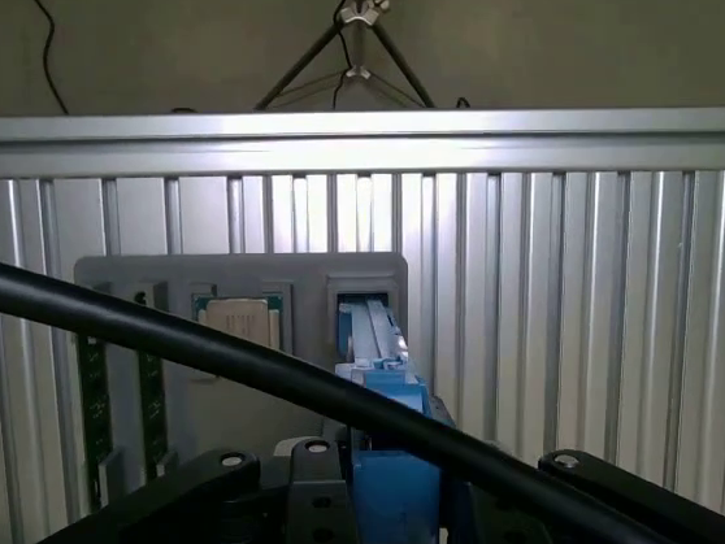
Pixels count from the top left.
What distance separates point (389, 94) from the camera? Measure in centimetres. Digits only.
106.4
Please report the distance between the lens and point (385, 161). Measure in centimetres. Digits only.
31.6
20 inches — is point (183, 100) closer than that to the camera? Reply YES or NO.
NO
